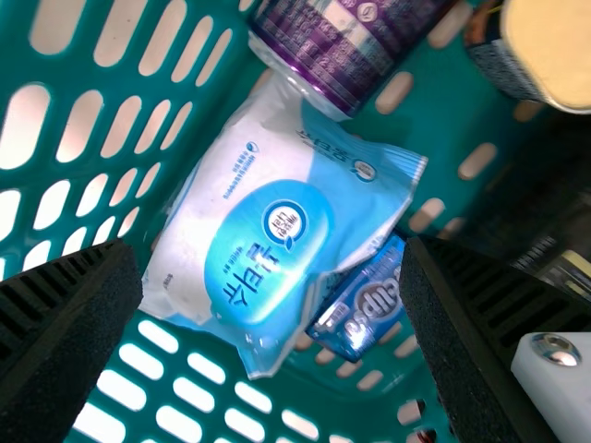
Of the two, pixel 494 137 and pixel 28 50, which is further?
pixel 494 137

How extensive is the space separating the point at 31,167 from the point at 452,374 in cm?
12.2

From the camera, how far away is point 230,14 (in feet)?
0.44

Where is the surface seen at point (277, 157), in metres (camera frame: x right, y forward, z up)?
(-0.008, 0.151, 0.024)

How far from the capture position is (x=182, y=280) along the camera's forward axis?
172mm

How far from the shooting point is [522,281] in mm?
87

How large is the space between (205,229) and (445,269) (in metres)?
0.10

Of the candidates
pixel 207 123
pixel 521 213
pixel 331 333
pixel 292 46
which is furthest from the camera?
pixel 331 333

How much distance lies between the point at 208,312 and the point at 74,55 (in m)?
0.13

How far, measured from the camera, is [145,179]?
6.73 inches

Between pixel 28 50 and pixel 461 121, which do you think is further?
pixel 461 121

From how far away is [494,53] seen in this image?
0.14 meters

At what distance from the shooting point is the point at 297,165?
153mm

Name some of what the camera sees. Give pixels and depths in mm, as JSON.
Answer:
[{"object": "wet wipes pack", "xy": [236, 194], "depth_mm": 157}, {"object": "purple can", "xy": [347, 51], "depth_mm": 124}, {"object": "small blue packet", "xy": [365, 310], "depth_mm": 194}]

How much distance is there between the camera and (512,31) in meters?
0.12

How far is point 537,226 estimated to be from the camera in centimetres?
13.7

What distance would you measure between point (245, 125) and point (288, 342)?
4.25 inches

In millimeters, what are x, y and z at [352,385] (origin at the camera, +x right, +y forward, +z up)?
(38, 244, -115)
